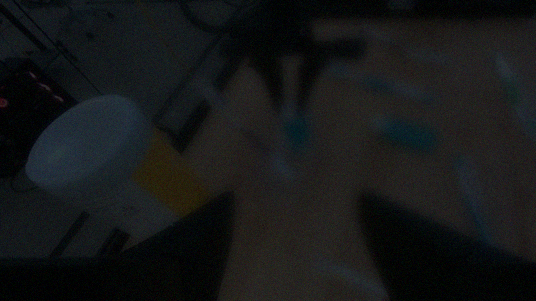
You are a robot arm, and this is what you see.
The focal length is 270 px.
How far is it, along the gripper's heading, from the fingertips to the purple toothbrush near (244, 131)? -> Approximately 24.4 centimeters.
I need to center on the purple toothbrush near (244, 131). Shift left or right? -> Left.
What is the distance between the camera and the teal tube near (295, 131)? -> Approximately 38.7 centimeters.
